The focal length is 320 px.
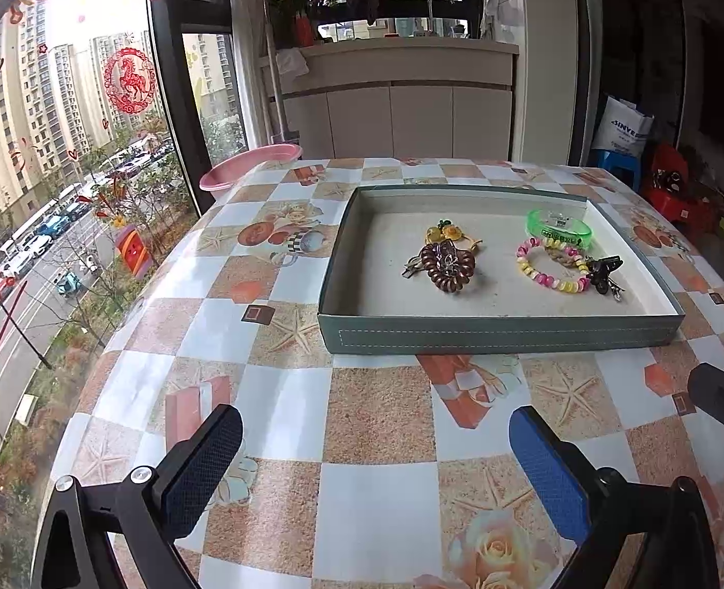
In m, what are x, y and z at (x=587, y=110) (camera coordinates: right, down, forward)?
(1.021, -0.877, 1.015)

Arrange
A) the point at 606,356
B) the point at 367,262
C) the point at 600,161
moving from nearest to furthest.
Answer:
1. the point at 606,356
2. the point at 367,262
3. the point at 600,161

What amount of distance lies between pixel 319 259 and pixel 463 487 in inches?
9.21

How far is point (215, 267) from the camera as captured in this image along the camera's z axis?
0.302 metres

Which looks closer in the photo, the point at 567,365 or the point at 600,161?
the point at 567,365

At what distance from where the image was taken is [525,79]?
1.019 m

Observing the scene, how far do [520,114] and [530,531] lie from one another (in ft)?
5.111

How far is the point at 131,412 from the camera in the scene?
17.5 centimetres

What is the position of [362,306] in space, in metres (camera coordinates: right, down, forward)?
(0.000, 0.009, 0.247)

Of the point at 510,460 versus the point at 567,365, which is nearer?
the point at 510,460

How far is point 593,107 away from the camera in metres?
1.001

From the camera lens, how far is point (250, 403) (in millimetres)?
188

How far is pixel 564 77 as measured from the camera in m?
0.951

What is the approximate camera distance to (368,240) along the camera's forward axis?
0.322m

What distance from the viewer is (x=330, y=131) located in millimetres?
1396

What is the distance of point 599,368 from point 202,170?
1298mm

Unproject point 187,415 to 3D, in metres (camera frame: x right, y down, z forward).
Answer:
(-0.117, 0.078, 0.178)

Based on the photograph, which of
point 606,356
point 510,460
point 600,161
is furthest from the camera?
point 600,161

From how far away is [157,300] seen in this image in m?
0.265

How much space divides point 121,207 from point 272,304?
850 millimetres

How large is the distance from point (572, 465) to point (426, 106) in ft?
5.050

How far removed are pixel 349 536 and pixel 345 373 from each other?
0.341 feet

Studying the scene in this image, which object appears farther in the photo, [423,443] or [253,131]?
[253,131]
